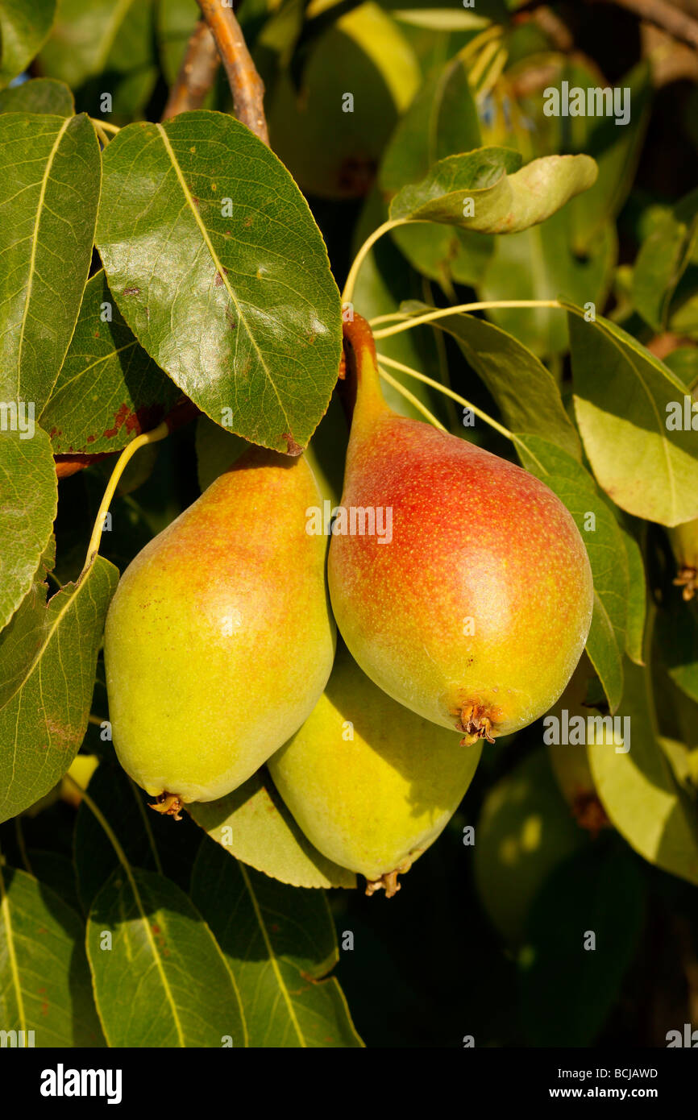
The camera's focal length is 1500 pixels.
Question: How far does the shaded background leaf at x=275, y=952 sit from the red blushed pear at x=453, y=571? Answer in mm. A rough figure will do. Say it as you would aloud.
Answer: one hundred eighty-one millimetres

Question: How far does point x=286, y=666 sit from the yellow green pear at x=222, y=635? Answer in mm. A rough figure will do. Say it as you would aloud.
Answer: seventeen millimetres

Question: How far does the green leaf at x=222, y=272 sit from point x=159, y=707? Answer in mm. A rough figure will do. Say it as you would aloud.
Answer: one hundred six millimetres

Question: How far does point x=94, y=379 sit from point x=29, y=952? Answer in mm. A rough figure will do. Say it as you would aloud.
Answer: one hundred eighty-three millimetres

